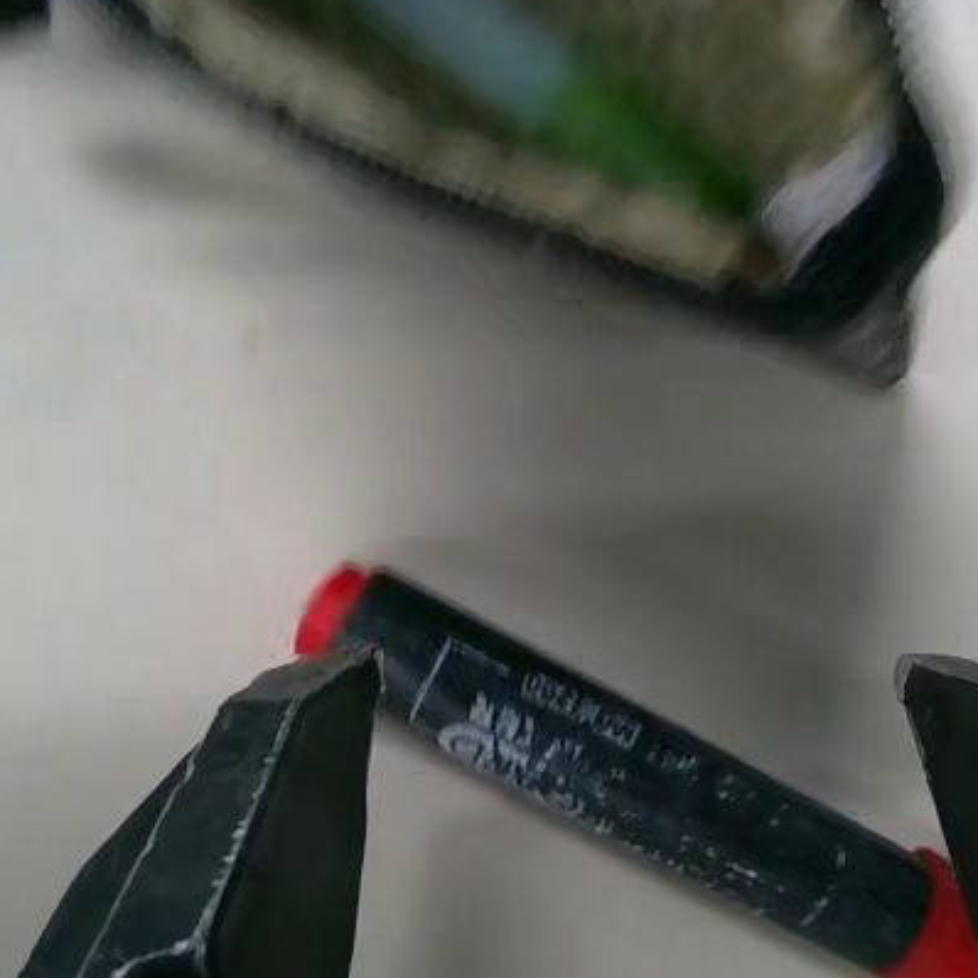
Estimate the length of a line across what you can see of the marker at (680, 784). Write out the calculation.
Actual size ≈ 2.0 cm
Endpoints: (641, 861), (703, 741)
Apparent size = √((703 − 641)² + (861 − 741)²) = 135 px
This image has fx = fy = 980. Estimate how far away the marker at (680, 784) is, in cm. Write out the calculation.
Distance = focal length × actual size ÷ apparent size = 980 × 2.0 ÷ 135 = 14.5 cm
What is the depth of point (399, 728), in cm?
14.4
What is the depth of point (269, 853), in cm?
6.6
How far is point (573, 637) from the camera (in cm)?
15.7
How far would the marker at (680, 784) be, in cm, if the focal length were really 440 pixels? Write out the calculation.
Distance = focal length × actual size ÷ apparent size = 440 × 2.0 ÷ 135 = 6.5 cm
